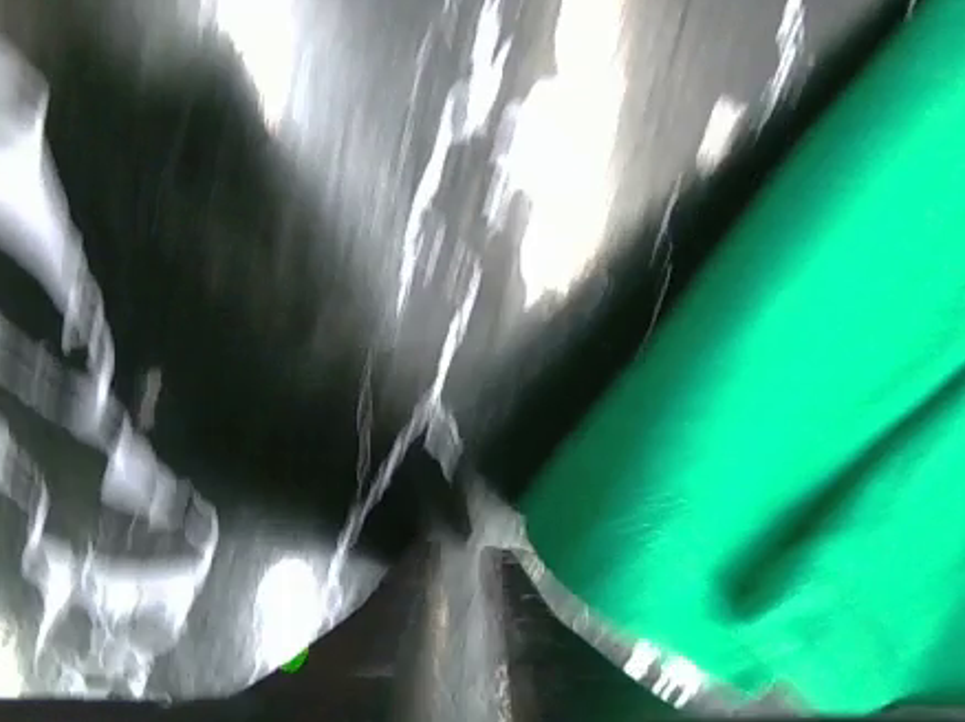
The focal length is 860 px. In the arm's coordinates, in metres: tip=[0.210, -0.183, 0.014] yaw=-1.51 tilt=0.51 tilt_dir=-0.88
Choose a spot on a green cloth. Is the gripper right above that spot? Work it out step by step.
Green cloth: pixel (880, 458)
Spot straight below the gripper: (446, 553)
Gap right in the image ≈ 0.090 m
Gap up in the image ≈ 0.006 m
Image right, in the arm's axes = (cos(yaw), sin(yaw)) = (cos(-1.51), sin(-1.51)) = (0.061, -0.998)
Image up, in the arm's axes = (-sin(yaw), cos(yaw)) = (0.998, 0.061)
Move = gap right * image right + gap up * image up = 0.090 * (0.061, -0.998) + 0.006 * (0.998, 0.061) = (0.011, -0.089) m
New position = tip + move = (0.210, -0.183) + (0.011, -0.089) = (0.221, -0.272) m
Length of the move = sqrt(0.011^2 + (-0.089)^2) = 0.090 m
Lined up (within 0.02 m)? 0.090 >= 0.02, so no
